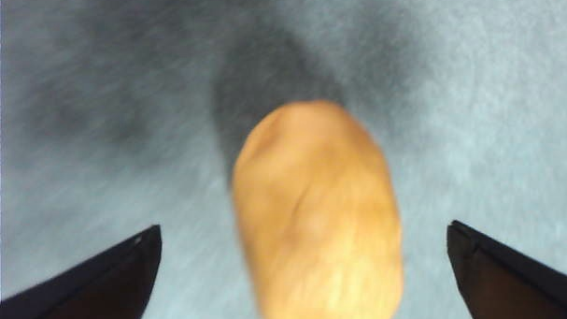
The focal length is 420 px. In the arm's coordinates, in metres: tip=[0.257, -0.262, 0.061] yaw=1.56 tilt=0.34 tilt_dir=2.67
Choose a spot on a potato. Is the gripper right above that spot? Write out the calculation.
Potato: pixel (318, 208)
Where the gripper would land: (305, 237)
Gap right in the picture ≈ 0.004 m
Gap up in the picture ≈ 0.011 m
Picture right, in the arm's axes = (cos(yaw), sin(yaw)) = (cos(1.56), sin(1.56)) = (0.011, 1.000)
Picture up, in the arm's axes = (-sin(yaw), cos(yaw)) = (-1.000, 0.011)
Move = gap right * picture right + gap up * picture up = 0.004 * (0.011, 1.000) + 0.011 * (-1.000, 0.011) = (-0.011, 0.004) m
Target = tip + move = (0.257, -0.262) + (-0.011, 0.004) = (0.246, -0.258) m
Length of the move = sqrt((-0.011)^2 + 0.004^2) = 0.012 m
Lined up (within 0.02 m)? 0.012 < 0.02, so yes
